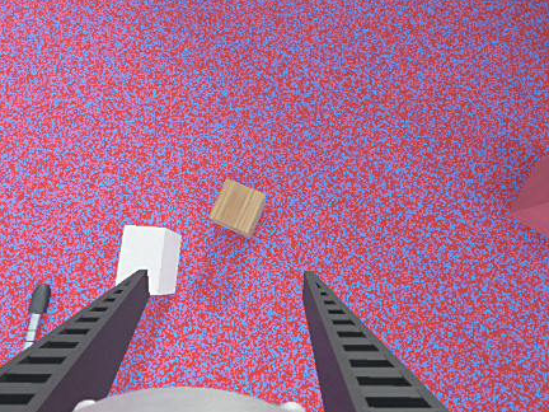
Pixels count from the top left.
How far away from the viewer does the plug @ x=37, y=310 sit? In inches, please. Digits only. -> 10.0
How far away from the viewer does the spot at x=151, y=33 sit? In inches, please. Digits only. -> 12.4
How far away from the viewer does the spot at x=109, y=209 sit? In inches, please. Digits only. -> 11.1
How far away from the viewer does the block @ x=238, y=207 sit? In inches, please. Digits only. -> 9.9
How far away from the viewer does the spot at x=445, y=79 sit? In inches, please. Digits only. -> 12.1
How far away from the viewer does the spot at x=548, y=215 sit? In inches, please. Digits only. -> 10.0
